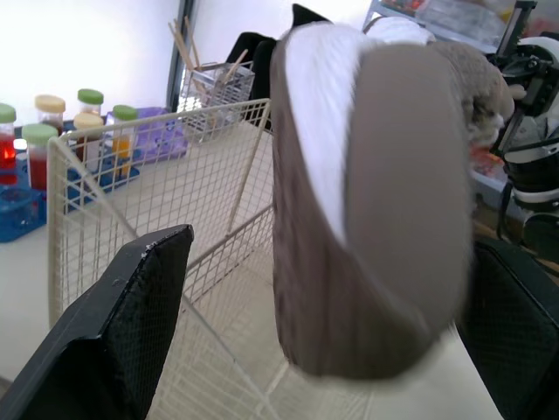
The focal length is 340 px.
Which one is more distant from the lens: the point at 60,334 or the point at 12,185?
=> point at 12,185
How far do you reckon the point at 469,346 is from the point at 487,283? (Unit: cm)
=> 1.8
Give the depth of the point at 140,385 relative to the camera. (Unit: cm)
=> 6.7
